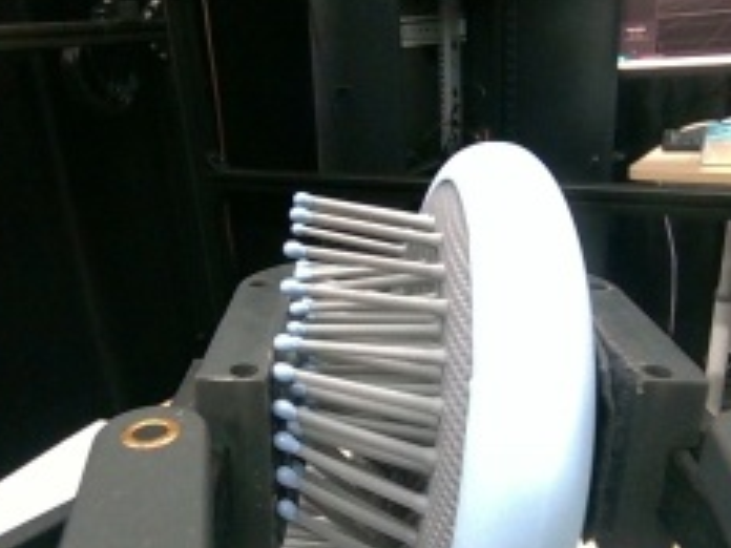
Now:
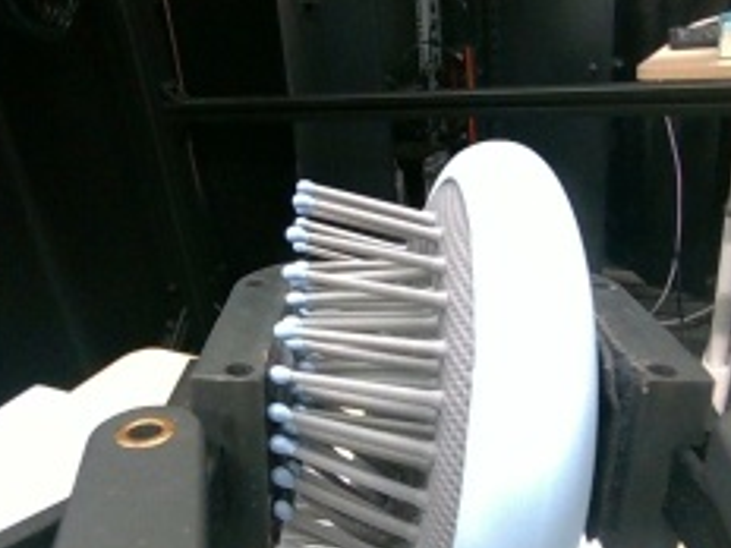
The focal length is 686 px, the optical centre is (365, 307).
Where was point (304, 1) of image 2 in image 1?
[337, 89]
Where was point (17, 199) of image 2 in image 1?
[70, 251]
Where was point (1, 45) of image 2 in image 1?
[70, 116]
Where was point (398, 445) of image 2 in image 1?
moved
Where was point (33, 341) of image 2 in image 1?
[71, 379]
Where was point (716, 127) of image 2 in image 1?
[709, 218]
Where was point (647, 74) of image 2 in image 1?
[638, 174]
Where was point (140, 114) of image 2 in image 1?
[184, 180]
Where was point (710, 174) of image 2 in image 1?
[703, 261]
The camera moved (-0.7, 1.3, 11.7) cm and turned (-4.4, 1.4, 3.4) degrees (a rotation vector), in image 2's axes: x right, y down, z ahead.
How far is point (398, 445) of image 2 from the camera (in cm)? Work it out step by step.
Same point in image 1: it moved, so can't triangulate
Depth by eye: about 8.5 cm
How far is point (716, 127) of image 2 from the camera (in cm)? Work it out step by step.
Same point in image 1: (709, 218)
Lens distortion: small
Corrected for the turn = (709, 218) rotated by (4.4, -1.4, -3.4) degrees = (686, 145)
Disparity in x = 686 - 716 = -30 px
Pixels from centre = 686 - 365 = 321 px
Depth = (focal length * move right - pixels from centre * move ahead) / disparity = (686 * (-0.7) - 321 * 11.7) / (-30) = (-480.2 - 3755.7) / (-30) = -4235.9 / (-30) = 141.2 cm
